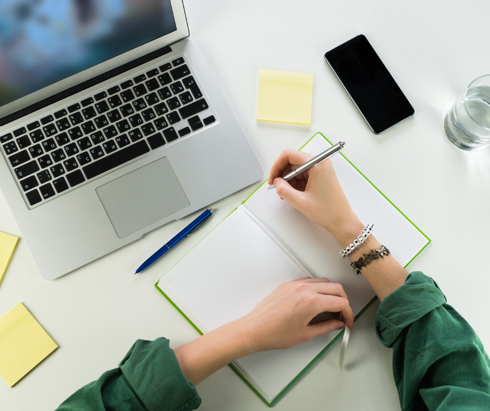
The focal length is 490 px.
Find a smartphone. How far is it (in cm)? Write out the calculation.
Position in the image: (369, 84)
Edges: (341, 45), (396, 123)
Apparent size = √((396 − 341)² + (123 − 45)²) = 95 px
Physical size ≈ 14.2 cm
Distance from the camera = focal length × physical size / apparent size = 490 × 14.2 / 95 = 73.2 cm
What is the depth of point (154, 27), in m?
0.662
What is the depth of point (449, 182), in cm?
71.6
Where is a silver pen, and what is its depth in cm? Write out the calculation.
Position in the image: (314, 161)
Edges: (268, 189), (345, 142)
Apparent size = √((345 − 268)² + (189 − 142)²) = 90 px
Physical size ≈ 11.7 cm
Distance from the camera = focal length × physical size / apparent size = 490 × 11.7 / 90 = 63.7 cm
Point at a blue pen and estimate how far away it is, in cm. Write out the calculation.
Position in the image: (177, 239)
Edges: (134, 273), (212, 210)
Apparent size = √((212 − 134)² + (273 − 210)²) = 100 px
Physical size ≈ 13.9 cm
Distance from the camera = focal length × physical size / apparent size = 490 × 13.9 / 100 = 68.1 cm
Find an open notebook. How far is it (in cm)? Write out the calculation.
Position in the image: (280, 260)
Edges: (193, 325), (387, 200)
Apparent size = √((387 − 193)² + (325 − 200)²) = 231 px
Physical size ≈ 31.6 cm
Distance from the camera = focal length × physical size / apparent size = 490 × 31.6 / 231 = 67.0 cm
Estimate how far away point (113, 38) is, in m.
0.647
